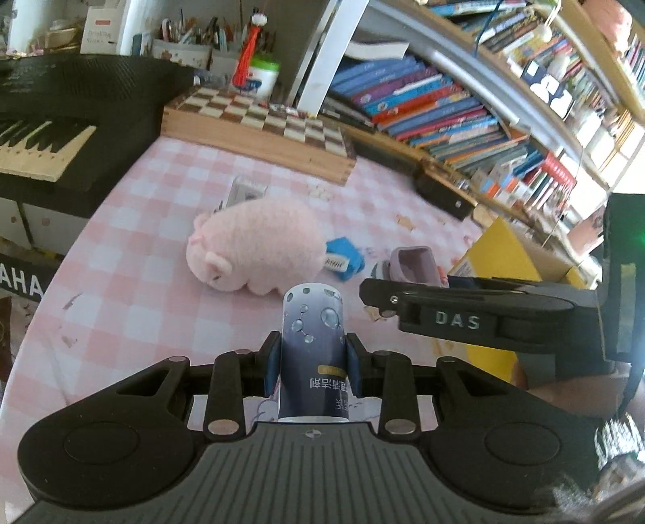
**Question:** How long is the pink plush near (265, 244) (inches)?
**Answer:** close to 4.0 inches

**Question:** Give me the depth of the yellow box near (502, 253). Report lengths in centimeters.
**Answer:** Depth: 27.9 centimeters.

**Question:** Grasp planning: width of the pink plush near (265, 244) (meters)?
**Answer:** Just about 0.071 meters.

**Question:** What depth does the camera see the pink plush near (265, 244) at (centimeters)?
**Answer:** It's roughly 20.4 centimeters from the lens.

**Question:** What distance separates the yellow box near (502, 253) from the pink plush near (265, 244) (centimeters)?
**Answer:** Close to 25.0 centimeters.

